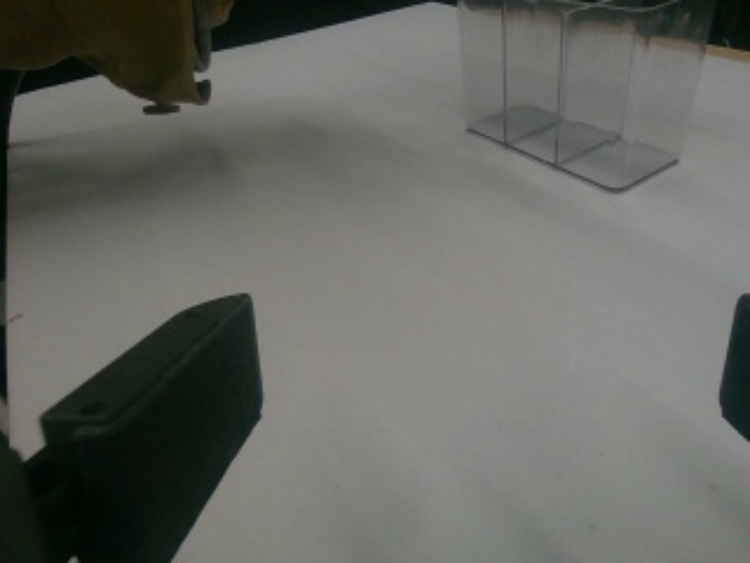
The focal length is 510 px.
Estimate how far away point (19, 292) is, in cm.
23.5
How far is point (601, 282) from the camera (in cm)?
20.8
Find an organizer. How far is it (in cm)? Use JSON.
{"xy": [582, 69], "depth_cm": 24.2}
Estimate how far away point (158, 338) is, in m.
0.073
